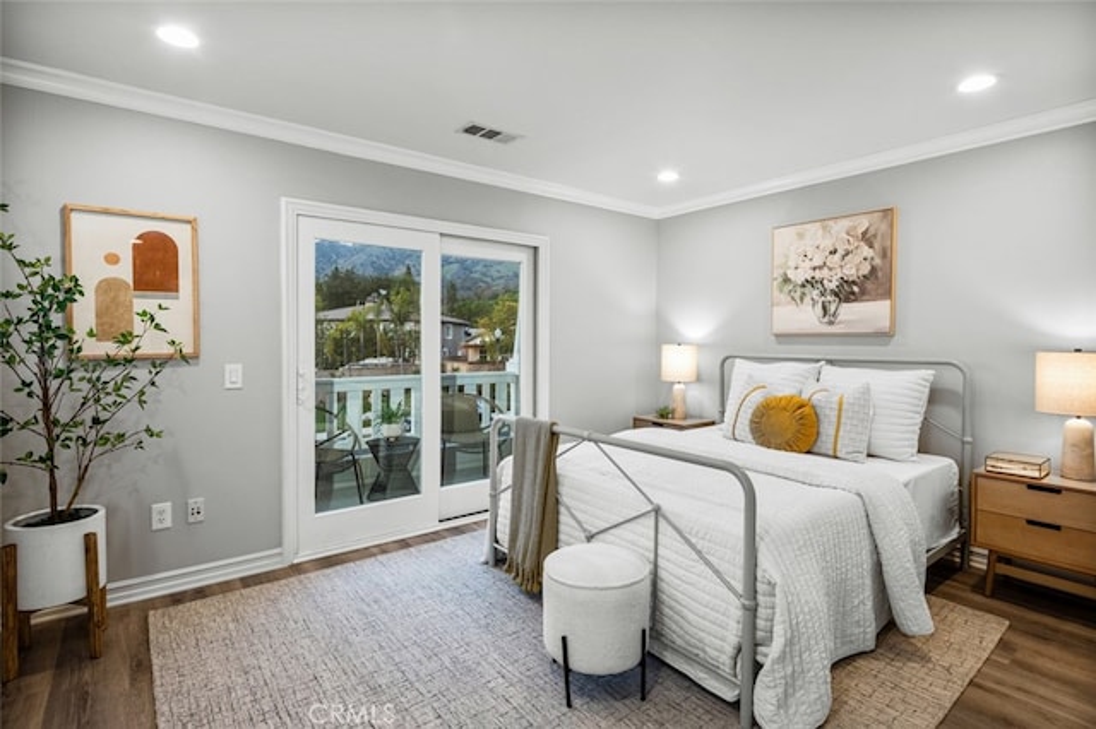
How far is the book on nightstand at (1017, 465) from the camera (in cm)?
285.2
